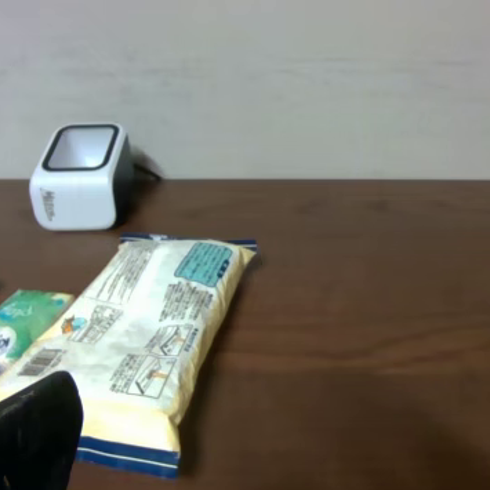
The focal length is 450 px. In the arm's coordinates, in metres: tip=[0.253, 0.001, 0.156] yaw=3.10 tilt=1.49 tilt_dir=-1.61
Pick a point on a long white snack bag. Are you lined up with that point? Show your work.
Long white snack bag: pixel (129, 340)
Spot straight below the gripper: below the picture
Gap right in the picture ≈ -0.115 m
Gap up in the picture ≈ 0.157 m
Picture right, in the arm's axes = (cos(yaw), sin(yaw)) = (cos(3.10), sin(3.10)) = (-0.999, 0.042)
Picture up, in the arm's axes = (-sin(yaw), cos(yaw)) = (-0.042, -0.999)
Move = gap right × picture right + gap up × picture up = -0.115 × (-0.999, 0.042) + 0.157 × (-0.042, -0.999) = (0.108, -0.162) m
Target = tip + move = (0.253, 0.001) + (0.108, -0.162) = (0.361, -0.161) m
Length of the move = √(0.108² + (-0.162)²) = 0.195 m
Lined up (within 0.02 m)? 0.195 ≥ 0.02, so no
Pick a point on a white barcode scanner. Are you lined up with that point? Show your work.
White barcode scanner: pixel (82, 177)
Spot straight below the gripper: below the picture
Gap right in the picture ≈ -0.234 m
Gap up in the picture ≈ 0.374 m
Picture right, in the arm's axes = (cos(yaw), sin(yaw)) = (cos(3.10), sin(3.10)) = (-0.999, 0.042)
Picture up, in the arm's axes = (-sin(yaw), cos(yaw)) = (-0.042, -0.999)
Move = gap right × picture right + gap up × picture up = -0.234 × (-0.999, 0.042) + 0.374 × (-0.042, -0.999) = (0.218, -0.383) m
Target = tip + move = (0.253, 0.001) + (0.218, -0.383) = (0.471, -0.382) m
Length of the move = √(0.218² + (-0.383)²) = 0.441 m
Lined up (within 0.02 m)? 0.441 ≥ 0.02, so no
